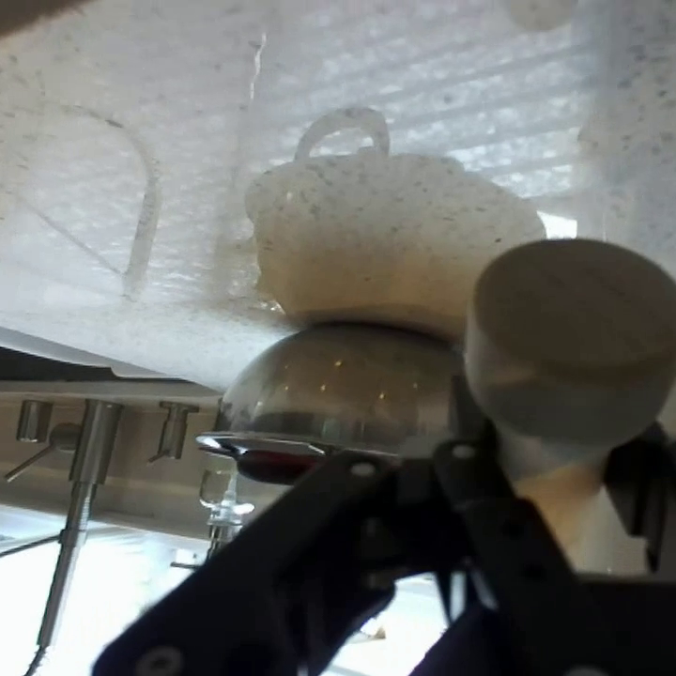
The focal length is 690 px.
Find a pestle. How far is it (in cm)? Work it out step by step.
Position in the image: (580, 324)
Opposite edges: (467, 379), (656, 418)
Apparent span = sqrt((656 - 467)^2 + (418 - 379)^2) = 193 px
Physical span: about 3.4 cm
Distance = focal length * physical span / apparent span = 690 * 3.4 / 193 = 12.2 cm
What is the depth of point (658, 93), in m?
0.165
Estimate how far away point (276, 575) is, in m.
0.092
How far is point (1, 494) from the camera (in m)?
1.124
